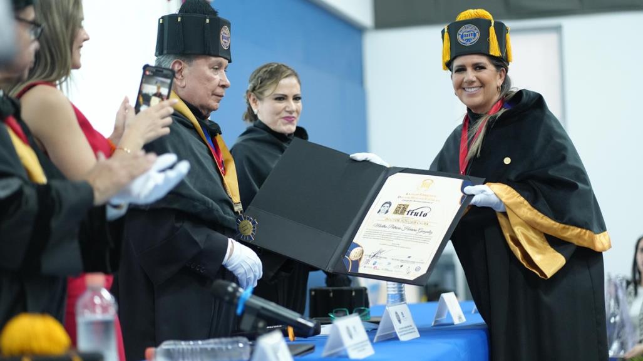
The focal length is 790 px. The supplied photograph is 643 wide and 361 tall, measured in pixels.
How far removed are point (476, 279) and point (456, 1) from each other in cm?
590

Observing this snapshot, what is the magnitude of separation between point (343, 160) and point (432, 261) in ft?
2.45

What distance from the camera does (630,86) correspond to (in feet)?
27.6

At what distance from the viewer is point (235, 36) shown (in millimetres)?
6102

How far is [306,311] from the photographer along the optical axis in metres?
6.80

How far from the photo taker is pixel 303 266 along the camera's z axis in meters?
4.28

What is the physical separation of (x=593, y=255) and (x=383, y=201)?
3.08ft

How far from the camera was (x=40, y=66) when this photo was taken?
2.08m

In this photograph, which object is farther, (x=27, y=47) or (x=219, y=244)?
(x=219, y=244)

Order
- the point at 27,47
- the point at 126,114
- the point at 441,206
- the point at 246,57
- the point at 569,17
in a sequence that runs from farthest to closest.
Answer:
the point at 569,17, the point at 246,57, the point at 441,206, the point at 126,114, the point at 27,47

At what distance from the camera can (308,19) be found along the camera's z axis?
7609 millimetres

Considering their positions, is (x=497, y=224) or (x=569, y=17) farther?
(x=569, y=17)

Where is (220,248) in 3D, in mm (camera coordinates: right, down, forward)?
(-377, 251, 2943)

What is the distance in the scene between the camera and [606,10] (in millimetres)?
8469

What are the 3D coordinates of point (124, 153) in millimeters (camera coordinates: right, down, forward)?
(-558, -76, 2242)

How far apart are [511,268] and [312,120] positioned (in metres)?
4.38

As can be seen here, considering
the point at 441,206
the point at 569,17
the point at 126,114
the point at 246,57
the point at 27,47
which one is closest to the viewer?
the point at 27,47

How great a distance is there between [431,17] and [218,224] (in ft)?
20.7

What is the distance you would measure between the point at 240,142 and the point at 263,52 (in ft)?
7.71

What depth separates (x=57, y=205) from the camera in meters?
1.72

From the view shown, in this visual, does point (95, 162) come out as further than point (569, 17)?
No

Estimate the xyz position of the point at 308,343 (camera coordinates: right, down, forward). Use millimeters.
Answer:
(-41, 505, 2447)

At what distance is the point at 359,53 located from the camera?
29.6ft
